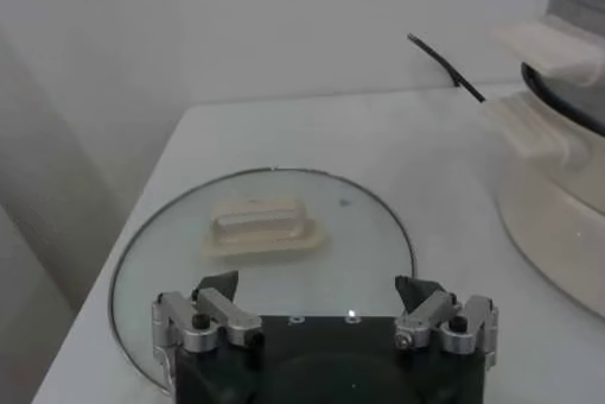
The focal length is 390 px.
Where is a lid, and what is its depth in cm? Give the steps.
Location: (325, 257)
Endpoints: (109, 307), (397, 218)
Size in pixels = sqrt((397 - 109)**2 + (307 - 218)**2) = 301 px
Actual size ~ 28.8 cm
Distance from the camera = focal length * actual size / size in pixels = 390 * 28.8 / 301 = 37.3 cm
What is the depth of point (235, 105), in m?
0.639
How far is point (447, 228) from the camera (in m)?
0.398
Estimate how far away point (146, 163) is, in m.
0.721
